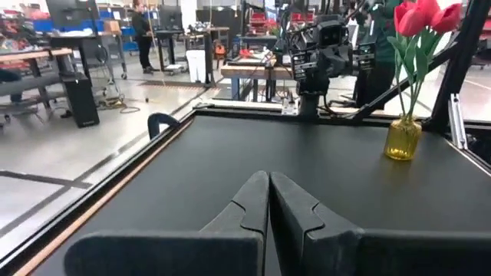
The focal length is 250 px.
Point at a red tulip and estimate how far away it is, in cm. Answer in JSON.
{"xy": [446, 20], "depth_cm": 35.9}
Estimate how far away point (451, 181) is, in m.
0.48
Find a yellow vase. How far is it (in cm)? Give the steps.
Position in the image: (404, 129)
Edges: (395, 159), (409, 117)
Apparent size = sqrt((409 - 395)**2 + (159 - 117)**2) = 44 px
Real size ~ 9.8 cm
Distance = focal length * real size / apparent size = 250 * 9.8 / 44 = 55.7 cm
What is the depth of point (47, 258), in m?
0.33
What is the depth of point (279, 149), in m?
0.61
